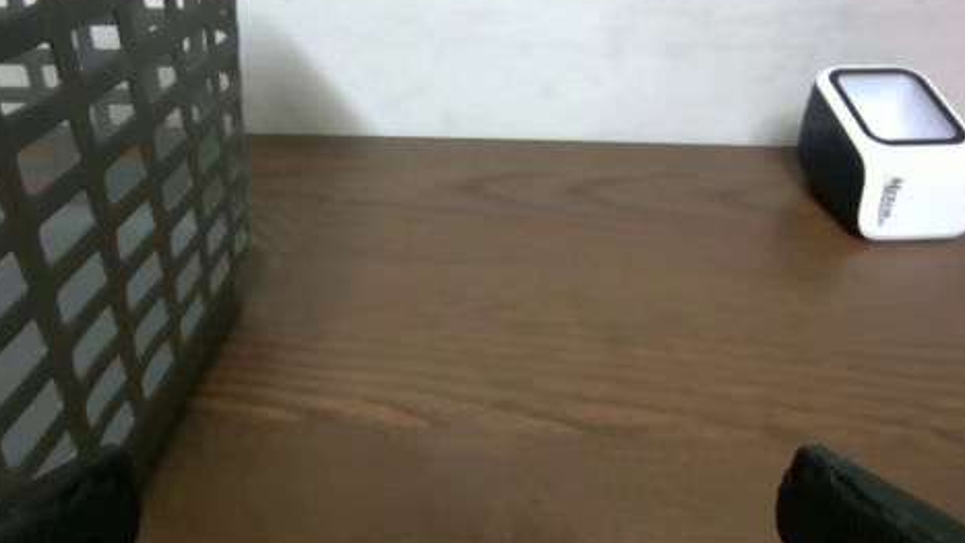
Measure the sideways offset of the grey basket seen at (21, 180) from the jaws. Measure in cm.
Should be 11.5 centimeters left.

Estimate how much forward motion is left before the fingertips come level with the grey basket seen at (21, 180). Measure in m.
Roughly 0.096 meters ahead of the tips.

